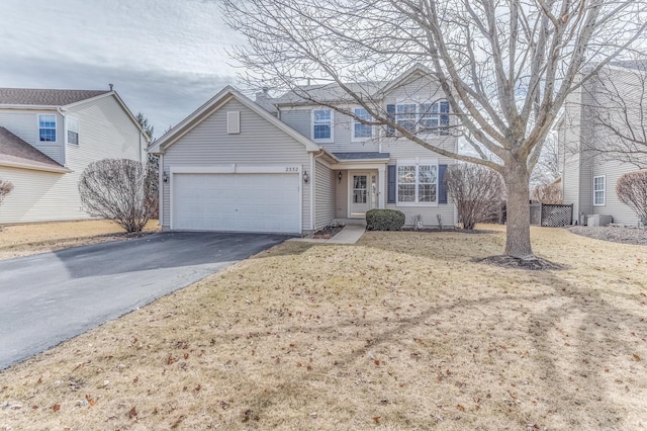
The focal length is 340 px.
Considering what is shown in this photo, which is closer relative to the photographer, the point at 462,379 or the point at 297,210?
the point at 462,379

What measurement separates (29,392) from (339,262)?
5553 millimetres

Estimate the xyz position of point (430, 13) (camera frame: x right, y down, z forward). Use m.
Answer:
(2.08, -3.92, 6.62)

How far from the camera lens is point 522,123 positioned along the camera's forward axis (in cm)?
726

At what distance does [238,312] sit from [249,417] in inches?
84.8

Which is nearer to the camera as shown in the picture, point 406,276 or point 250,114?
point 406,276

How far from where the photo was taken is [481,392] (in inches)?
105

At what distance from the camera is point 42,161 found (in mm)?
16797

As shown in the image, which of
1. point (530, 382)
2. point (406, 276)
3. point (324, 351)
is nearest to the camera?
point (530, 382)

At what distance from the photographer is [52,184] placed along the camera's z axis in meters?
17.3

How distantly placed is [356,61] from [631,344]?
21.7 ft

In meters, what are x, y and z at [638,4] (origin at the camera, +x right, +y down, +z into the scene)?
(5.58, -3.73, 6.03)

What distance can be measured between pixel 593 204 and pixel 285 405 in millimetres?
20361

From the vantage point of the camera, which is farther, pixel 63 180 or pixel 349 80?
pixel 63 180

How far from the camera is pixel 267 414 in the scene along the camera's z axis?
2387mm

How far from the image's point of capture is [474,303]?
4.86 metres

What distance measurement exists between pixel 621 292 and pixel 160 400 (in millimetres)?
6588

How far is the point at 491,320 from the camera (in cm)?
419

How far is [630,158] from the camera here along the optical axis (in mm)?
9891

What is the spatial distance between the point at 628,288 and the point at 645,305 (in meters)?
0.96

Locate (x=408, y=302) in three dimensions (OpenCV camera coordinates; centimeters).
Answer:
(123, 124, 490)

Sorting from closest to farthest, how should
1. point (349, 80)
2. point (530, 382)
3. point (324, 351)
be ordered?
point (530, 382)
point (324, 351)
point (349, 80)

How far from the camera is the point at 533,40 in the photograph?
711 cm
